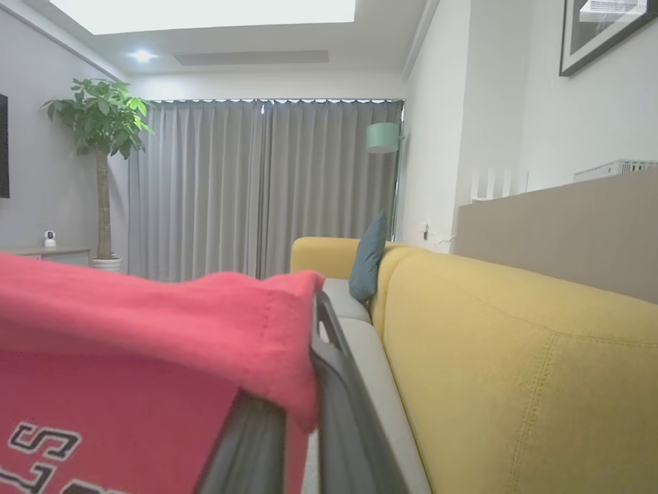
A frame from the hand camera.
Which is farther from the spot the photo was taken from, the surface at column 548, row 155 or the surface at column 497, row 394?
Answer: the surface at column 548, row 155
Estimate the distance from the camera to the surface at column 520, row 376. Measure in m.
Answer: 0.41m
From the camera's viewpoint, is the surface at column 4, row 206 closer in than the surface at column 554, row 149? (Y/N)
Answer: N
Are the camera and the surface at column 135, row 40 separated by more than 7m? (Y/N)
Answer: N
How distant is the surface at column 4, row 206 from the surface at column 548, row 155, in m?
Answer: 3.39m
What's the depth to the surface at column 277, row 217, in m?
Answer: 3.74m
So how far is the surface at column 277, row 217 from the surface at column 520, row 376, in m?
Answer: 3.46m
From the surface at column 554, row 149, how far is the surface at column 497, row 394, in m?
Answer: 1.32m
